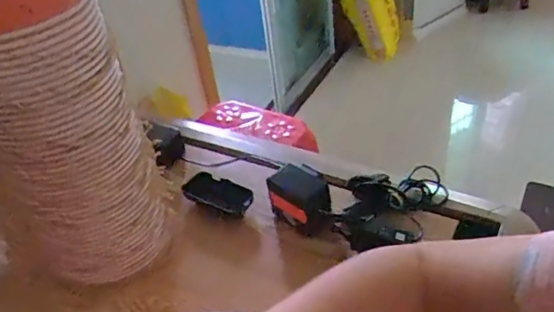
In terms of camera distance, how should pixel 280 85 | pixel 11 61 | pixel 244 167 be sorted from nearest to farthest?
1. pixel 11 61
2. pixel 244 167
3. pixel 280 85

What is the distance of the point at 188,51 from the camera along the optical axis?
5.269ft

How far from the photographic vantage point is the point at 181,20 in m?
1.51

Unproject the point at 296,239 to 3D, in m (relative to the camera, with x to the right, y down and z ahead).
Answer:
(0.026, 0.109, 0.655)

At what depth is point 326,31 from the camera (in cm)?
206.4

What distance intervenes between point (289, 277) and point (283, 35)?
5.300 ft

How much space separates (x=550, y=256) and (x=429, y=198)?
41.7cm

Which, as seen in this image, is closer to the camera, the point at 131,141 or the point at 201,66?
the point at 131,141

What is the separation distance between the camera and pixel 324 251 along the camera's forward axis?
63.5 centimetres

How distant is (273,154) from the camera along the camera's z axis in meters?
0.85

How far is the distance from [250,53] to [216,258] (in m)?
1.77

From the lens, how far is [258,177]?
2.450 feet

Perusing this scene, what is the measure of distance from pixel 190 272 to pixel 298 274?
0.454 feet

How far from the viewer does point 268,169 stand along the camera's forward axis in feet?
2.52

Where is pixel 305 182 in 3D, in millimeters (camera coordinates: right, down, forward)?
(37, 35, 649)

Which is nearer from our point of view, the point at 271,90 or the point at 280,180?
the point at 280,180

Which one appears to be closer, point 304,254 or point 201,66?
point 304,254

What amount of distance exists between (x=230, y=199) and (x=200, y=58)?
97.8 centimetres

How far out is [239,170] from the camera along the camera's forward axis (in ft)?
2.52

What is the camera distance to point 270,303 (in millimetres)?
629

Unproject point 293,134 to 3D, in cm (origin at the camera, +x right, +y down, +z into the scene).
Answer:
(3.6, -4.9, 113.3)

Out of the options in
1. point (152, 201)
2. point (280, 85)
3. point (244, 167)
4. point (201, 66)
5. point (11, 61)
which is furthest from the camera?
point (280, 85)

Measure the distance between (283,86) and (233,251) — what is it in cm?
172.5
